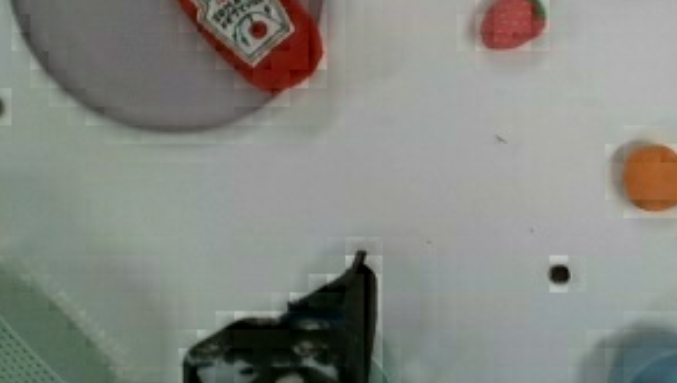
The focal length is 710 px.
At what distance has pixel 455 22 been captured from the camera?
0.561 meters

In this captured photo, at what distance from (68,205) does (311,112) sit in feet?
0.658

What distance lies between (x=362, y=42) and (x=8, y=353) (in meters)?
0.350

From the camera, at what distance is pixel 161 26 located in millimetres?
533

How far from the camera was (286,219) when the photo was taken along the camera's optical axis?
22.61 inches

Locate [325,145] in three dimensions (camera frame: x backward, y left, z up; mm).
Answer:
(-568, 10, 37)

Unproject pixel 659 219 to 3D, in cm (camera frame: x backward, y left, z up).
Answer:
(-55.4, -25.6, -2.3)

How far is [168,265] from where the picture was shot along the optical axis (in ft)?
1.916

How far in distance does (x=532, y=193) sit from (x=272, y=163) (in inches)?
8.20

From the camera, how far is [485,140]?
565mm

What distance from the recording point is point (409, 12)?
1.842 ft

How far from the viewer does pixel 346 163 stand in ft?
1.868

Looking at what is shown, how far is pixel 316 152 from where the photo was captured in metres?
0.569

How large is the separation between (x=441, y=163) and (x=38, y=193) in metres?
0.314

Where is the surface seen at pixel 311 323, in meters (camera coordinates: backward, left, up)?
(-0.125, 0.004, -0.023)

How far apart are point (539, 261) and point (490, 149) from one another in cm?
9.7

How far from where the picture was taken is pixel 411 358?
570 millimetres

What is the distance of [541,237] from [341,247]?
0.159 meters
